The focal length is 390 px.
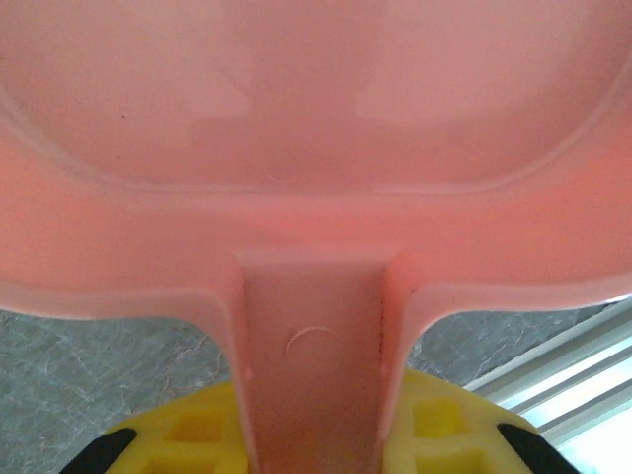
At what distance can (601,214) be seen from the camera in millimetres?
65

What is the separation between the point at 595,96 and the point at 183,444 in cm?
9.5

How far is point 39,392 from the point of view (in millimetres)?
200

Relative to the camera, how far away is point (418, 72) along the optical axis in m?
0.073

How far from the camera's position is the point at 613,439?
0.981 feet

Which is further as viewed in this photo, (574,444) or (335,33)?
(574,444)

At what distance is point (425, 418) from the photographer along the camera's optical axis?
72mm

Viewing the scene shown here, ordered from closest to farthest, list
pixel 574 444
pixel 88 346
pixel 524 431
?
1. pixel 524 431
2. pixel 88 346
3. pixel 574 444

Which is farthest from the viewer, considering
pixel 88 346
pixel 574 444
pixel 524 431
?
pixel 574 444

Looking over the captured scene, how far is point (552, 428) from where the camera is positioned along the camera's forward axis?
0.284 metres

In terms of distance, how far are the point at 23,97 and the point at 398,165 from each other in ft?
0.234

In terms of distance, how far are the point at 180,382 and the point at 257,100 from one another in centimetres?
18.6

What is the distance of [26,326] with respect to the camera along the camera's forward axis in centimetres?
18.8

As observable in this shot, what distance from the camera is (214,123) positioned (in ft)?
0.245

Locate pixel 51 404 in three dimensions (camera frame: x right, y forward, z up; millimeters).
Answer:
(-137, 203, -88)

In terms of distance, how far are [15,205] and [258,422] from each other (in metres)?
0.056

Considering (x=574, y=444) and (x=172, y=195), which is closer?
(x=172, y=195)

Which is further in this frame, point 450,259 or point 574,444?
point 574,444

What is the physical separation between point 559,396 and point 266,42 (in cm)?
31.3

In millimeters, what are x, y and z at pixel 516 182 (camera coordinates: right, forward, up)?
(41, 76, 11)

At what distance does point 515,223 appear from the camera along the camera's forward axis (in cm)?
7.0

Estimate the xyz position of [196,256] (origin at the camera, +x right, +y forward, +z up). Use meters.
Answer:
(-0.018, 0.061, -0.003)
